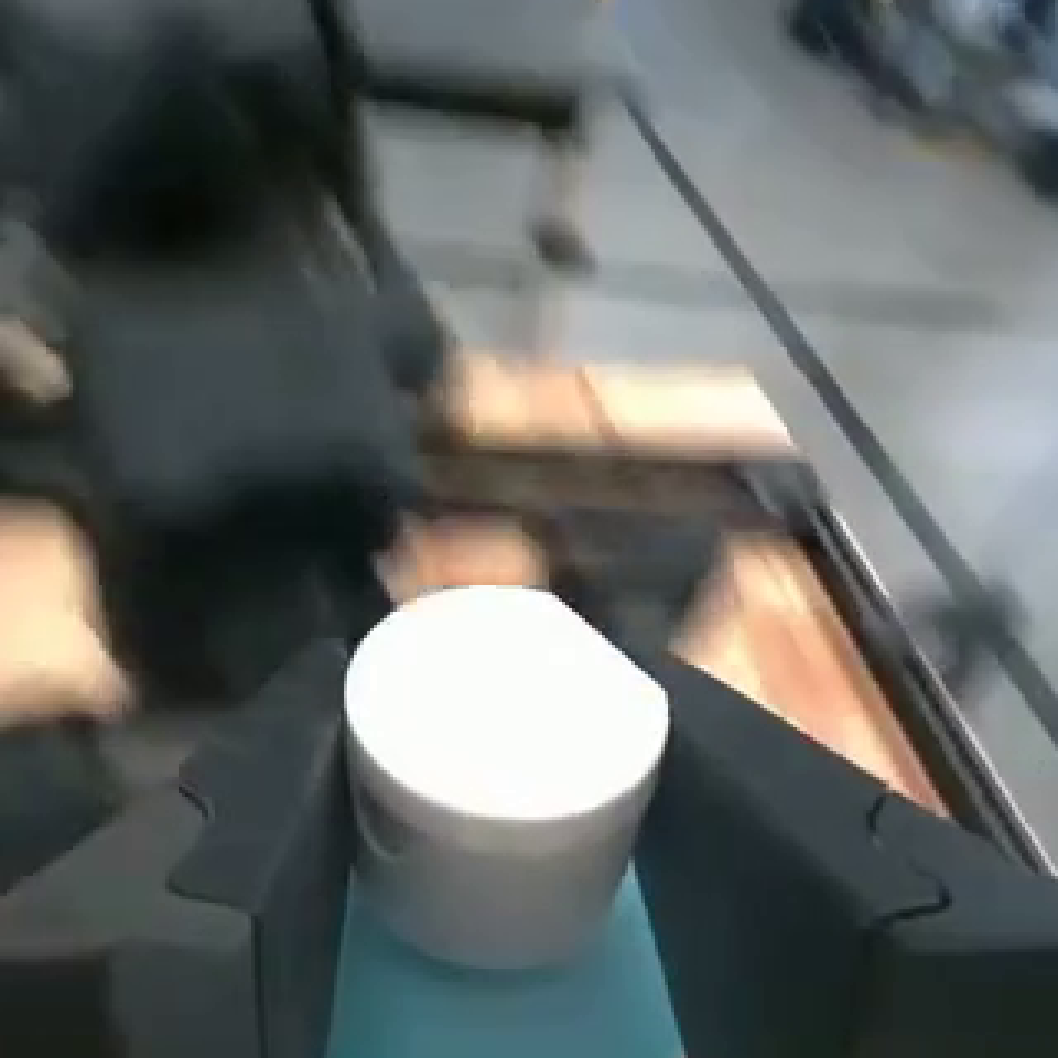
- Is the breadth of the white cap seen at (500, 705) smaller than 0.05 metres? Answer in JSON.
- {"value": true}
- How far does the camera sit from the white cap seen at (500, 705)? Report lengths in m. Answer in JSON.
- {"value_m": 0.089}
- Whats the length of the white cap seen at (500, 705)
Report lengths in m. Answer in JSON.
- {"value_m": 0.034}
